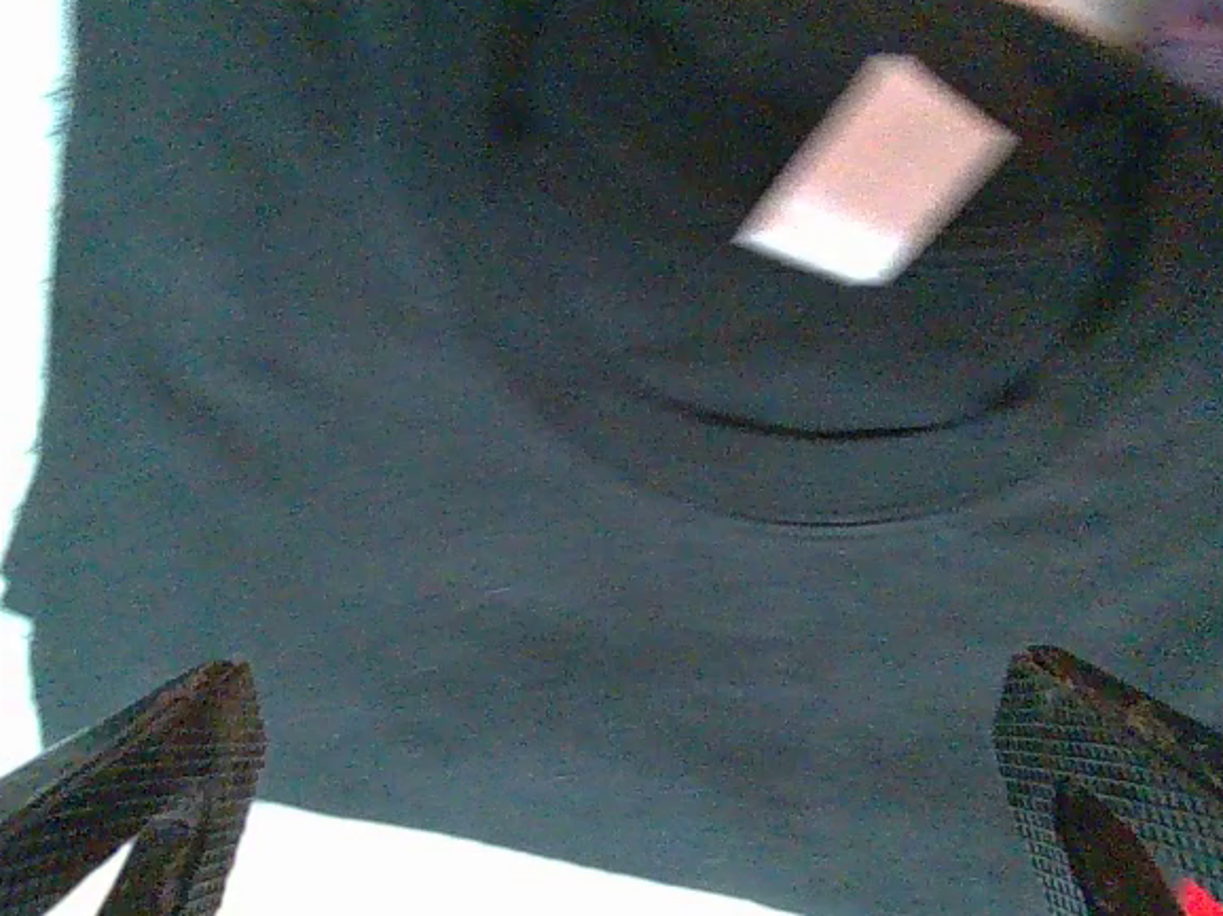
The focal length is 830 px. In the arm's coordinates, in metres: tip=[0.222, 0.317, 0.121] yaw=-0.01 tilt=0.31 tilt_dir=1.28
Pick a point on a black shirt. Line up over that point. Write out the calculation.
Black shirt: pixel (570, 477)
Where the gripper would land: (586, 473)
Gap right in the image ≈ -0.004 m
Gap up in the image ≈ -0.001 m
Image right, in the arm's axes = (cos(yaw), sin(yaw)) = (cos(-0.01), sin(-0.01)) = (1.000, -0.010)
Image up, in the arm's axes = (-sin(yaw), cos(yaw)) = (0.010, 1.000)
Move = gap right × image right + gap up × image up = -0.004 × (1.000, -0.010) + (-0.001) × (0.010, 1.000) = (-0.004, -0.001) m
Target = tip + move = (0.222, 0.317) + (-0.004, -0.001) = (0.218, 0.316) m
Length of the move = √((-0.004)² + (-0.001)²) = 0.004 m
Lined up before moving (within 0.02 m)? 0.004 < 0.02, so yes
